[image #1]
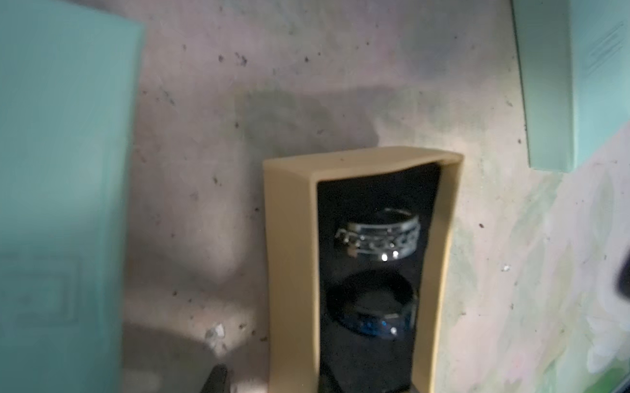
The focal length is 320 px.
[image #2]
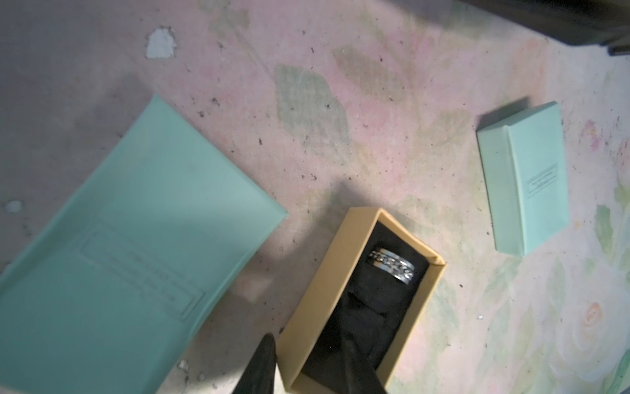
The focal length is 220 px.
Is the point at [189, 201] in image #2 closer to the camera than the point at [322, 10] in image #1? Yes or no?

yes

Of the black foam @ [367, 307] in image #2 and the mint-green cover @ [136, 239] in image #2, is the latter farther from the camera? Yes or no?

no

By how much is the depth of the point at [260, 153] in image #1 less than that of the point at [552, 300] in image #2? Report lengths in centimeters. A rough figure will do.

9 cm

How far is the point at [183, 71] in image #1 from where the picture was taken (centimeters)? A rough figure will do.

around 7 cm

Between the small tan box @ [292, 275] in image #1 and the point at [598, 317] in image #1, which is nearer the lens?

the small tan box @ [292, 275] in image #1

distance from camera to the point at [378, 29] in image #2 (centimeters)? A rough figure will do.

around 11 cm

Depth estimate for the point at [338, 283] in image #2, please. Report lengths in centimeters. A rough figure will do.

around 9 cm

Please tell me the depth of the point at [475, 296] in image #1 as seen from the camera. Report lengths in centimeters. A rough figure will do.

around 16 cm

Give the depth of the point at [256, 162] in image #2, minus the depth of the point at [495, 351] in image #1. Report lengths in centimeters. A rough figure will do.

-8 cm

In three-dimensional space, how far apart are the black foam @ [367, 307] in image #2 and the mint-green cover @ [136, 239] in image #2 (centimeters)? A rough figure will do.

around 9 cm

